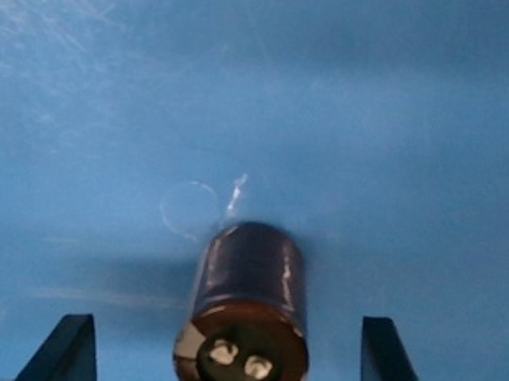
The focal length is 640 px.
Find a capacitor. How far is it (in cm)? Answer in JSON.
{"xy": [247, 312], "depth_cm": 13.5}
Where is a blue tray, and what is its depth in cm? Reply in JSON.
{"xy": [473, 135], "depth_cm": 16.6}
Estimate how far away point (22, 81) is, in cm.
16.7
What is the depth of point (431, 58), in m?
0.161
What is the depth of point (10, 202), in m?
0.176
